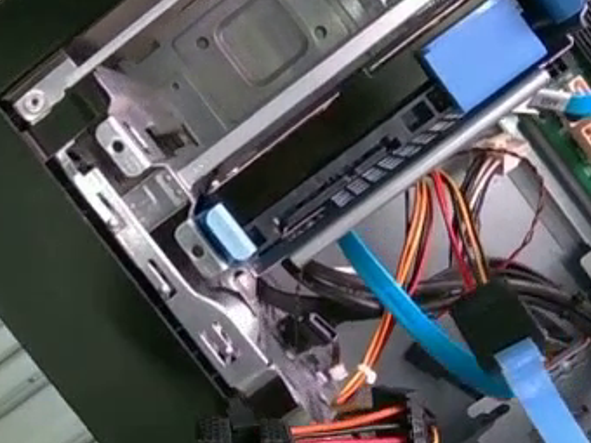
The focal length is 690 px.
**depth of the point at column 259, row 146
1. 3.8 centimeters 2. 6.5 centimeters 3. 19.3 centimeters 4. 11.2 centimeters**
3.

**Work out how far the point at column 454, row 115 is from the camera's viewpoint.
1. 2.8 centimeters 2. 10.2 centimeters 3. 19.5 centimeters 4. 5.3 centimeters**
3.

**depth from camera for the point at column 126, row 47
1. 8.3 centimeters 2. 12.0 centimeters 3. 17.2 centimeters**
3.

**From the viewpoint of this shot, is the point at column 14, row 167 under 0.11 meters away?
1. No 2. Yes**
1.

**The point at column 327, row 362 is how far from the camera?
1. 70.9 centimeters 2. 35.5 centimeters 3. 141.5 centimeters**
2.

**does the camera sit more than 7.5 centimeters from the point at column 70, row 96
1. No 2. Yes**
2.

